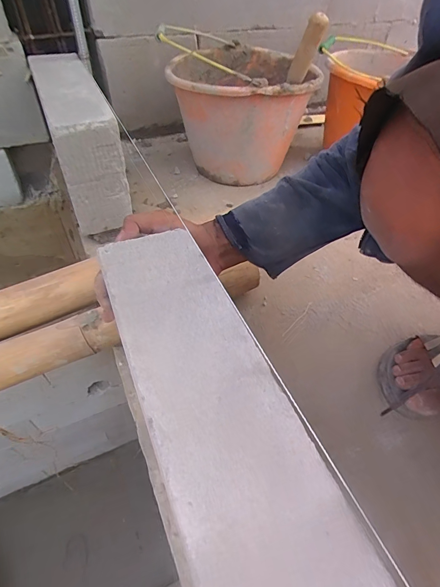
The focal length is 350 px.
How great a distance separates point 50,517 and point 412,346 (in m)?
2.26

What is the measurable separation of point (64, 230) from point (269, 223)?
786 millimetres

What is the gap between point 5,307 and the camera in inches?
19.22

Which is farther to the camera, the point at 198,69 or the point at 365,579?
the point at 198,69

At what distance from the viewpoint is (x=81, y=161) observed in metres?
0.55

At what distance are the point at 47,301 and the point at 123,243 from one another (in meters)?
0.21

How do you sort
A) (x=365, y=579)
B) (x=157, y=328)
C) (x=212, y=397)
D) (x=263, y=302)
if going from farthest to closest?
1. (x=263, y=302)
2. (x=157, y=328)
3. (x=212, y=397)
4. (x=365, y=579)

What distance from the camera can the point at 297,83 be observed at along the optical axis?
685 mm

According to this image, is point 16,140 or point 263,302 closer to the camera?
point 263,302

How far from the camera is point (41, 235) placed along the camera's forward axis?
3.249ft

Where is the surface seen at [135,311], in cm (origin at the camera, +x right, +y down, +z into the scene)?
(-7.4, 1.6, 30.5)

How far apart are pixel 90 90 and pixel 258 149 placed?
343 millimetres

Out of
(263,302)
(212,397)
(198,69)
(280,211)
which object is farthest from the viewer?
(198,69)

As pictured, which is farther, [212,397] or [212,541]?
[212,397]

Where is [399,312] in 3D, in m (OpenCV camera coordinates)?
(0.300, 0.032, 0.584)

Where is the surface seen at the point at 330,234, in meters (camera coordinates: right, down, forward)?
(0.140, -0.075, 0.444)

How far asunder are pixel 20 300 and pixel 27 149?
0.64 m

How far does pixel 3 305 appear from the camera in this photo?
488 millimetres

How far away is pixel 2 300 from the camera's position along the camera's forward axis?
49.1 centimetres

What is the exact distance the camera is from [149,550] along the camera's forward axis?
2.04m

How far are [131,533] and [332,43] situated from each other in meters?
2.48

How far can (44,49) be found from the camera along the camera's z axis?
2.549 ft

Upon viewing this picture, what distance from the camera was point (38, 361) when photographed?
454 millimetres
